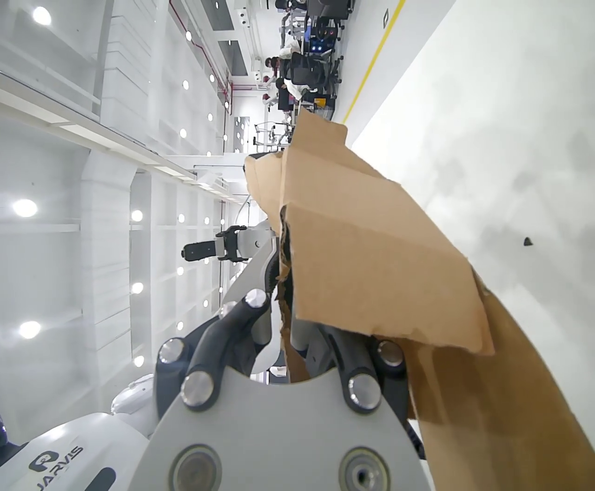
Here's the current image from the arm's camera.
Work out whether the spot at pixel (472, 209) or the spot at pixel (76, 85) is the more distant one. spot at pixel (76, 85)
What is the distance between the camera and the spot at pixel (103, 436) (centimeters)? Just the number. 29.2
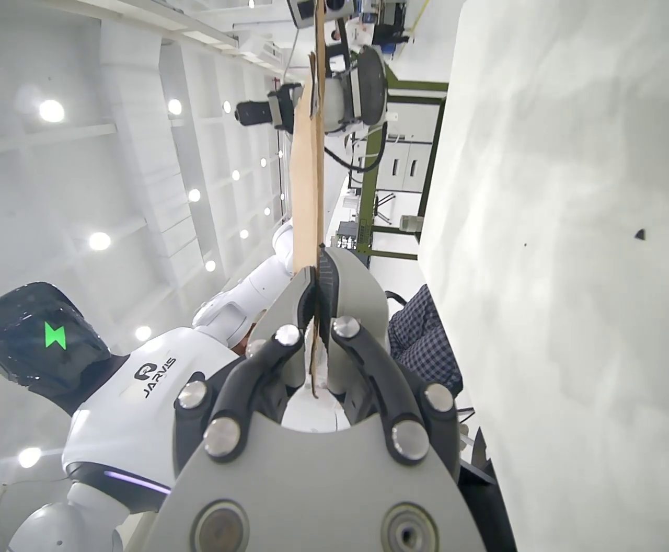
Work out whether the spot at pixel (113, 397) or the spot at pixel (500, 349) is the more distant one. spot at pixel (113, 397)
What is the distance between the camera and the spot at pixel (462, 159) (centimeters)? Just the number. 43.8
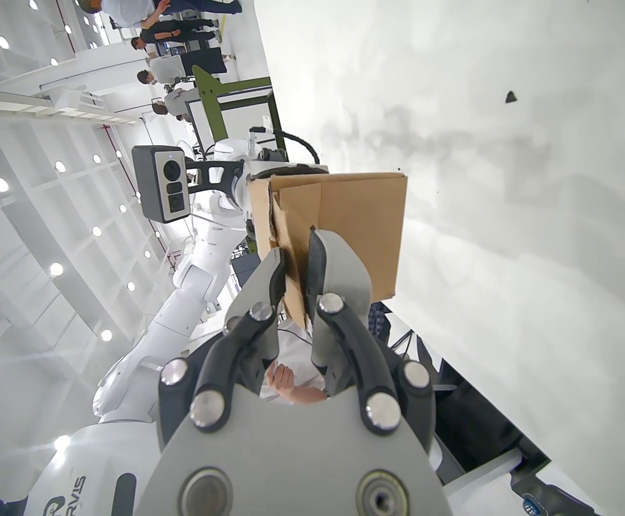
Work out whether the spot at pixel (260, 86) or the spot at pixel (367, 208) is the more distant one. spot at pixel (260, 86)
What is the distance between the camera and the spot at pixel (293, 462) (centimeters)? Just the number. 4.6
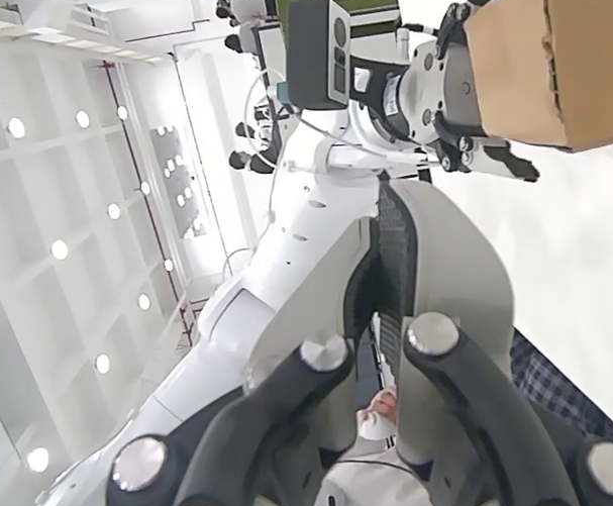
Work out whether the spot at pixel (273, 263) or the spot at pixel (586, 315) is the more distant one. spot at pixel (273, 263)
What is the distance between the camera and the spot at pixel (22, 297) (centimeters)? Just the number. 519.7
